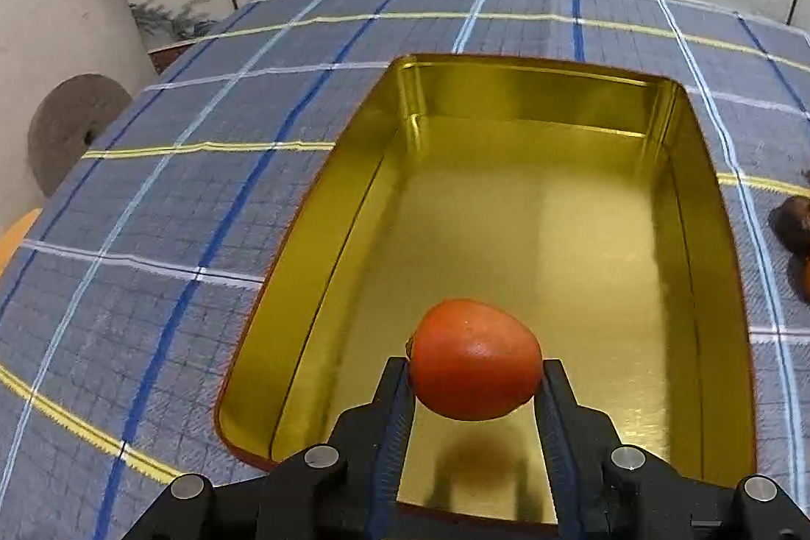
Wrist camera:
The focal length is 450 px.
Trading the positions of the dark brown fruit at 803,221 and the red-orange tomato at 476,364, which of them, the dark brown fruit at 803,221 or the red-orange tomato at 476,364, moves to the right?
The red-orange tomato

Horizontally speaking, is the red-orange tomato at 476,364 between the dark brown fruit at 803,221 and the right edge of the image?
No

